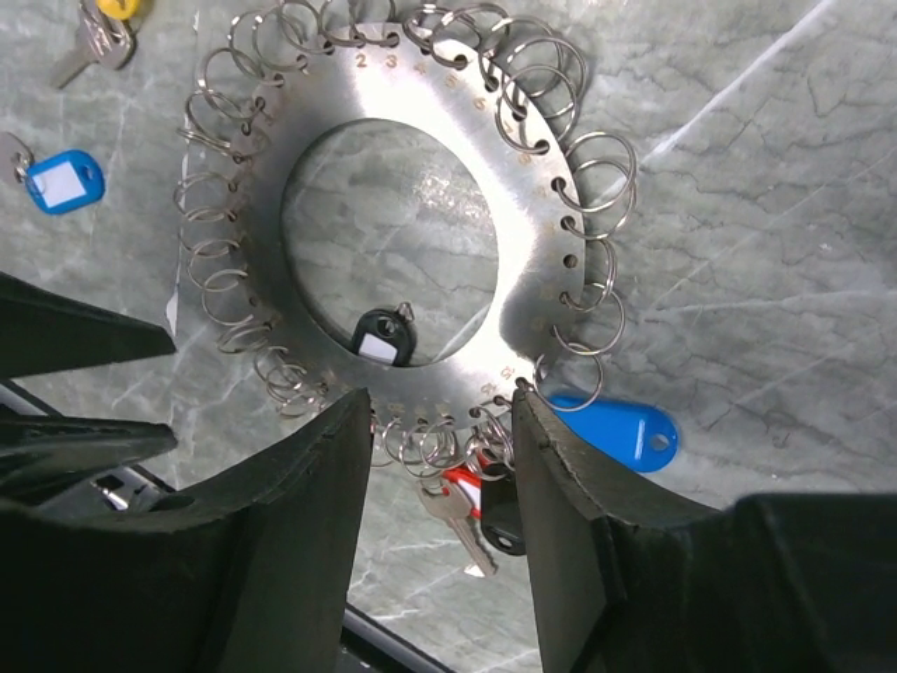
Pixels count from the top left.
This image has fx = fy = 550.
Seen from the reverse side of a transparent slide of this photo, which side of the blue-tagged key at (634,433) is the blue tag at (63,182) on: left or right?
Right.
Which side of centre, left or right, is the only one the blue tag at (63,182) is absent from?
Right.
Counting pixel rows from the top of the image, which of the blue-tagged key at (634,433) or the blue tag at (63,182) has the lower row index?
The blue tag.
